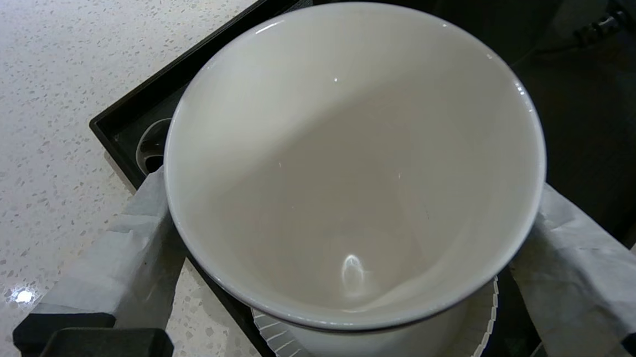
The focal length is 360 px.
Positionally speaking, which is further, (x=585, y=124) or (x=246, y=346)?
(x=585, y=124)

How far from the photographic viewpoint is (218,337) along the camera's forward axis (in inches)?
7.08

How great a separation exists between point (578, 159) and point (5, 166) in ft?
1.24

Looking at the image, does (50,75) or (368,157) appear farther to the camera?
(50,75)

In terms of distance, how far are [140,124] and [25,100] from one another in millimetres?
121

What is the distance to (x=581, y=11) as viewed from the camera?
0.797ft

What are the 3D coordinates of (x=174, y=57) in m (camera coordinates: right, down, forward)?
(-0.114, -0.096, 0.278)

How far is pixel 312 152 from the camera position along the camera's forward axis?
147mm

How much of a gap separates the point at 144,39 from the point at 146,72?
1.58 inches

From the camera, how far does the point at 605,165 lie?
206mm

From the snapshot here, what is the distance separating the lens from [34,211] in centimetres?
22.8

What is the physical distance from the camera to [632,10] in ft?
0.72

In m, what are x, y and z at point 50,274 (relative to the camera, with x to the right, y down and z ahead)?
(-0.160, 0.058, 0.207)

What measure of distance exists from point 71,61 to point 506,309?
0.36 metres

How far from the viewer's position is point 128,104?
23.4cm

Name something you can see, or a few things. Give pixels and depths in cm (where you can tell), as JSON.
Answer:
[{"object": "white saucer", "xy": [482, 326]}, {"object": "cup", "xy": [355, 160], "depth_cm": 14.7}]

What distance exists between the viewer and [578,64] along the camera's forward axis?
0.746 feet

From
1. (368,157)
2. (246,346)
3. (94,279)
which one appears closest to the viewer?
(94,279)
